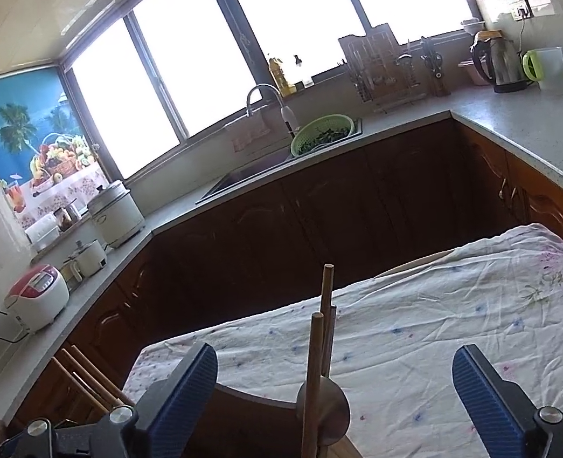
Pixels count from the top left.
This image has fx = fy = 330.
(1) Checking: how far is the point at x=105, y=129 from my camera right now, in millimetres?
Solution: about 2221 millimetres
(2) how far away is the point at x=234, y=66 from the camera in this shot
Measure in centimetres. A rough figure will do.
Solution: about 189 centimetres
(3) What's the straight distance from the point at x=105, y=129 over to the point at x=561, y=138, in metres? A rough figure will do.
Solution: about 2.66 metres
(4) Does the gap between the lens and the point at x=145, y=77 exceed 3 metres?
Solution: no
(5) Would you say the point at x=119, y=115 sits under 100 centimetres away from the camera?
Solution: no
